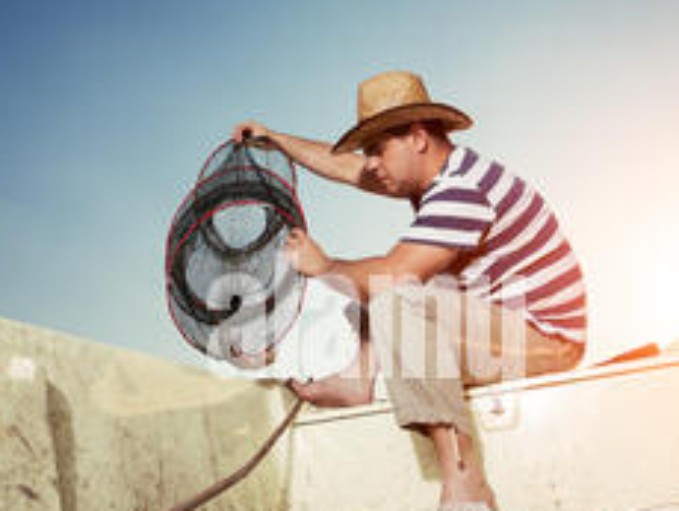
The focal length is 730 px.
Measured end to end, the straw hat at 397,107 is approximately 0.3 meters.
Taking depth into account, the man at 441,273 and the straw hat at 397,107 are 0.4 meters apart.
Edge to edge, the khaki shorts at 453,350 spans 0.3 meters.
